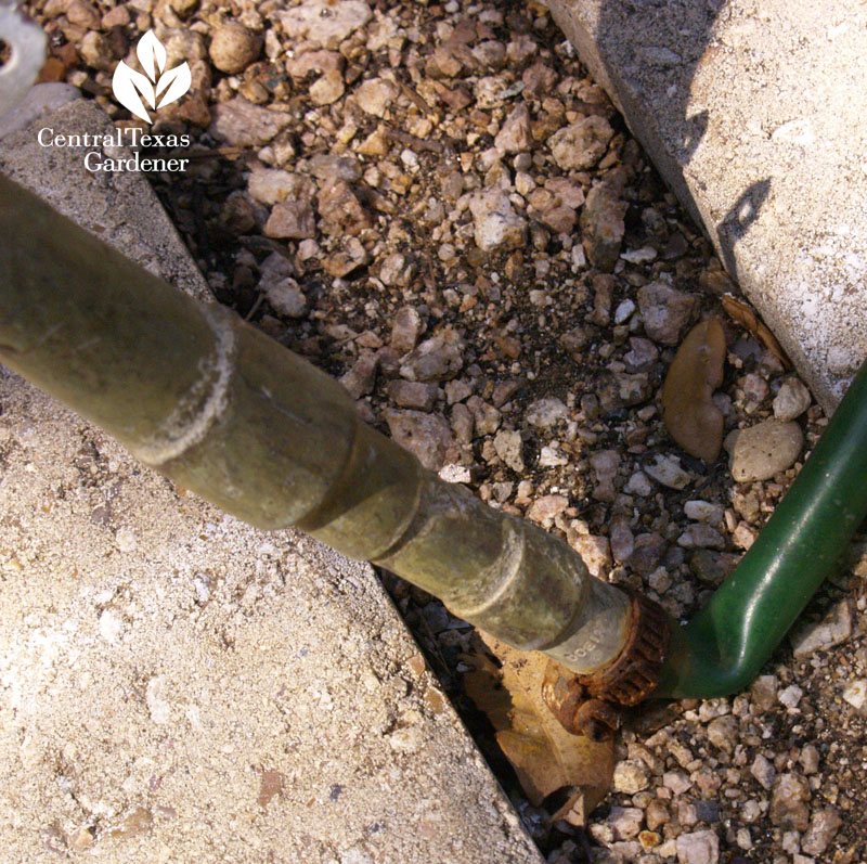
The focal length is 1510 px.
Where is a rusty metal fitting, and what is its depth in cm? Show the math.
Location: (634, 657)
Edge pixels: (611, 700), (660, 606)
Apparent size = sqrt((660 - 611)**2 + (700 - 606)**2) = 106 px
Actual size ~ 2.9 cm
Depth = focal length * actual size / apparent size = 1510 * 2.9 / 106 = 41.3 cm
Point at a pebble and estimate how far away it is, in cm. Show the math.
Location: (603, 227)
Edge pixels: (603, 183), (603, 269)
Apparent size = 269 - 183 = 86 px
Actual size ~ 2.9 cm
Depth = focal length * actual size / apparent size = 1510 * 2.9 / 86 = 50.9 cm
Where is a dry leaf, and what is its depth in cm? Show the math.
Location: (538, 733)
Edge pixels: (481, 633), (592, 809)
Apparent size = sqrt((592 - 481)**2 + (809 - 633)**2) = 208 px
Actual size ~ 6.0 cm
Depth = focal length * actual size / apparent size = 1510 * 6.0 / 208 = 43.6 cm
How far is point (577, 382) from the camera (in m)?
0.489
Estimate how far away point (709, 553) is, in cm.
45.7
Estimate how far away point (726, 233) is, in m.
0.474
